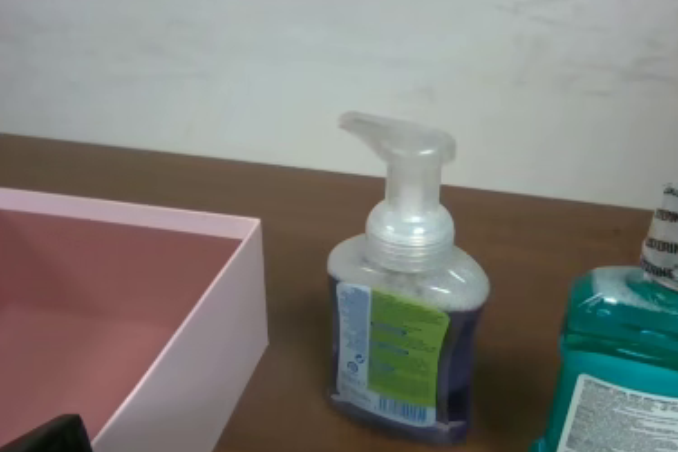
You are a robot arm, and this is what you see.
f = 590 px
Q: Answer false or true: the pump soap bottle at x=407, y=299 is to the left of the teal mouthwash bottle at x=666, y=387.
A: true
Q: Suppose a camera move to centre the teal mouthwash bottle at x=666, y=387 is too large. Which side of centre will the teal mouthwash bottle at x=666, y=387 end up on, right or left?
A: left
